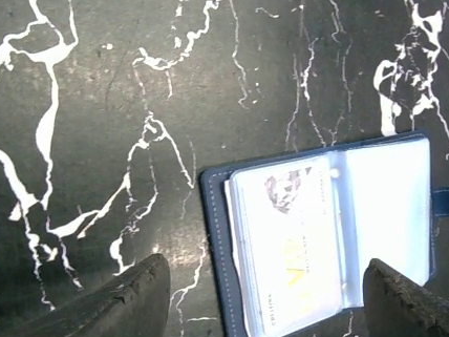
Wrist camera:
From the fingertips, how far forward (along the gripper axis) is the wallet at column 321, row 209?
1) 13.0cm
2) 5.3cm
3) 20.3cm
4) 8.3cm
4
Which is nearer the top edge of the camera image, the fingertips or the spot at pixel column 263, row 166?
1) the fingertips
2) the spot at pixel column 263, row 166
2
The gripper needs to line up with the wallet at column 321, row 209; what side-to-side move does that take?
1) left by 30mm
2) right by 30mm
2
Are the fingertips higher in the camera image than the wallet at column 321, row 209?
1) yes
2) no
2
